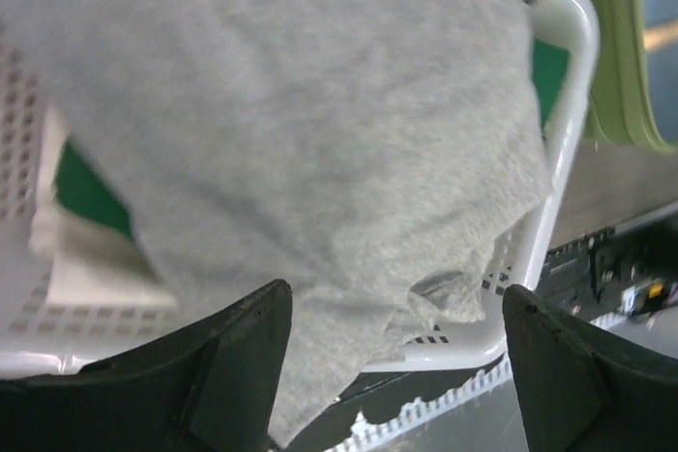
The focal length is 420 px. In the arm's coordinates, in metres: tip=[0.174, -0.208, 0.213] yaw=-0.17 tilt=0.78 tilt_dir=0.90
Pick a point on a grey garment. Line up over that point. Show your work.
Grey garment: pixel (307, 131)
Where the gripper would land: (329, 240)
Offset right in the picture ≈ -0.012 m
Offset up in the picture ≈ 0.056 m
Picture right, in the arm's axes = (cos(yaw), sin(yaw)) = (cos(-0.17), sin(-0.17)) = (0.986, -0.169)
Picture up, in the arm's axes = (-sin(yaw), cos(yaw)) = (0.169, 0.986)
Move = offset right × picture right + offset up × picture up = -0.012 × (0.986, -0.169) + 0.056 × (0.169, 0.986) = (-0.002, 0.057) m
Target = tip + move = (0.174, -0.208) + (-0.002, 0.057) = (0.172, -0.151) m
Distance to move = √((-0.002)² + 0.057²) = 0.057 m
Lined up before the move (within 0.02 m)? 0.057 ≥ 0.02, so no
